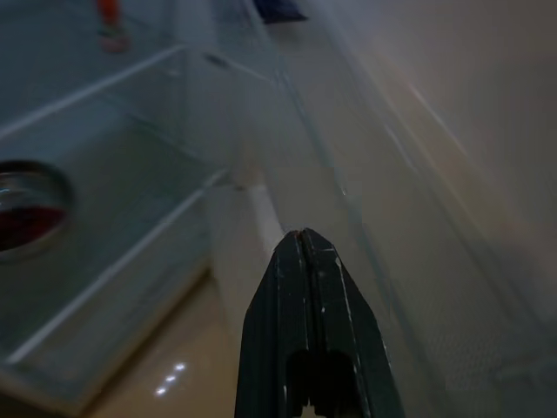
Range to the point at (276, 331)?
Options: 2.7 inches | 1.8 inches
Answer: 2.7 inches
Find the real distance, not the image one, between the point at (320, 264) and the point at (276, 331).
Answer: 0.8 inches
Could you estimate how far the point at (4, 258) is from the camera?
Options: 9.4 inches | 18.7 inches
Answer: 18.7 inches
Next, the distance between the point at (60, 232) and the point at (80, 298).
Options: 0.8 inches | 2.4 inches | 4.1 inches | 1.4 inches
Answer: 4.1 inches
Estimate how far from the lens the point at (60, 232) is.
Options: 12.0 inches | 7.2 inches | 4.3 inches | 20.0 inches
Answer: 20.0 inches
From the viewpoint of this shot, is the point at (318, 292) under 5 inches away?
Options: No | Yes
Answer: Yes
